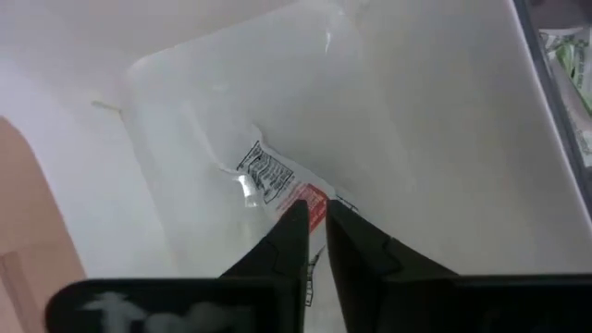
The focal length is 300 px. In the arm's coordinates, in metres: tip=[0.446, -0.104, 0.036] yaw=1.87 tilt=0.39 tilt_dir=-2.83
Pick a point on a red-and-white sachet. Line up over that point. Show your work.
Red-and-white sachet: at (277, 185)
Where the gripper would land: (316, 206)
Offset right in the image ≈ -0.019 m
Offset up in the image ≈ 0.010 m
Image right, in the arm's axes = (cos(yaw), sin(yaw)) = (cos(1.87), sin(1.87)) = (-0.295, 0.956)
Image up, in the arm's axes = (-sin(yaw), cos(yaw)) = (-0.956, -0.295)
Move = offset right × image right + offset up × image up = -0.019 × (-0.295, 0.956) + 0.010 × (-0.956, -0.295) = (-0.004, -0.021) m
New position = tip + move = (0.446, -0.104) + (-0.004, -0.021) = (0.442, -0.125) m
Distance to move = √((-0.004)² + (-0.021)²) = 0.021 m
Lined up before moving (within 0.02 m)? 0.021 ≥ 0.02, so no
